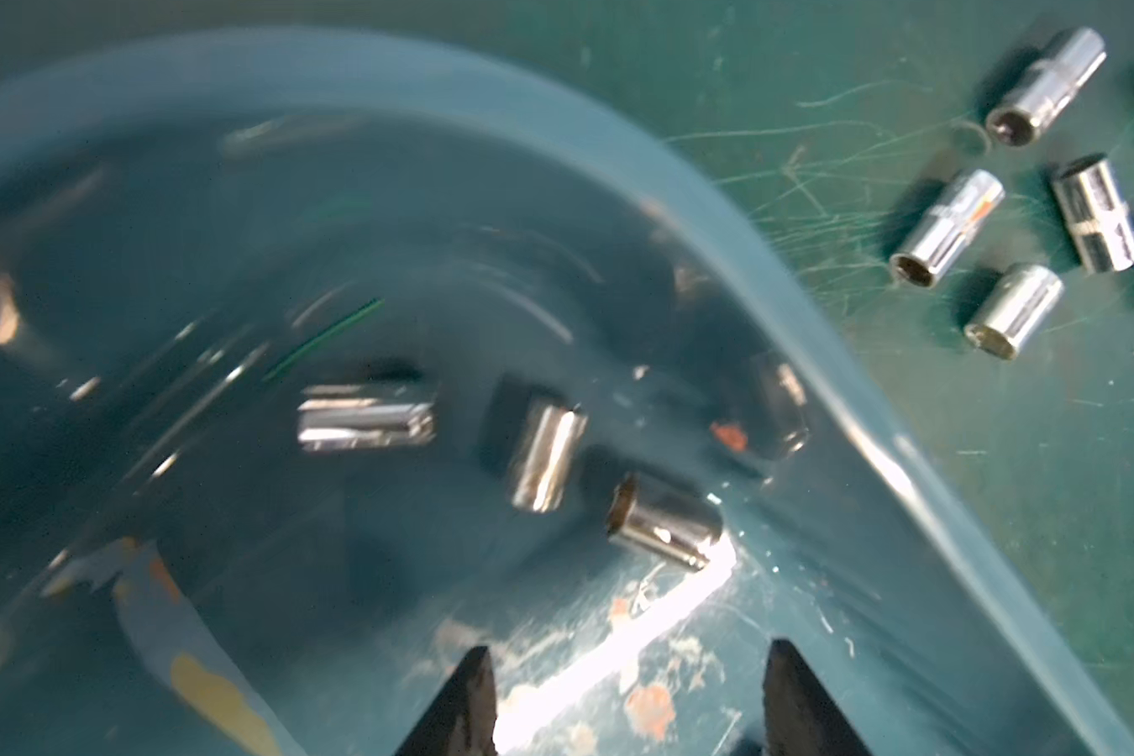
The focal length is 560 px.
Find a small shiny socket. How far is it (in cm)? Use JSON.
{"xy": [1090, 200], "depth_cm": 13.5}
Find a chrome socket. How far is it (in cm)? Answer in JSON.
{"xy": [1052, 81], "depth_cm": 13.1}
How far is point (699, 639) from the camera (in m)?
0.125
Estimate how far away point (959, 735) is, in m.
0.149
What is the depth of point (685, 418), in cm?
12.0
